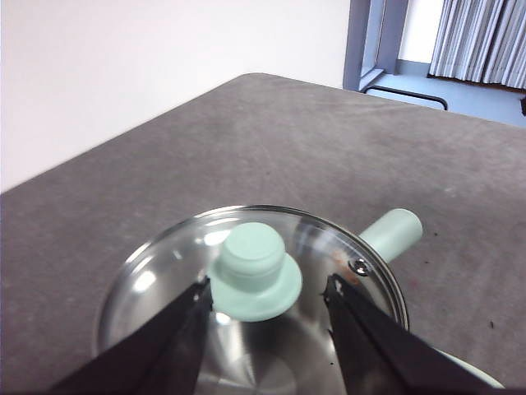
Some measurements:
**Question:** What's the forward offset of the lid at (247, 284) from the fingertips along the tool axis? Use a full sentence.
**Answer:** The gripper's remaining advance to be level with the lid at (247, 284) is 3.5 centimeters.

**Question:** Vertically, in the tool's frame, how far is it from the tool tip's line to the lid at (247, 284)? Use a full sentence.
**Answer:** In the end effector's frame, the lid at (247, 284)'s up/down displacement from the approach line is 2.7 centimeters down.

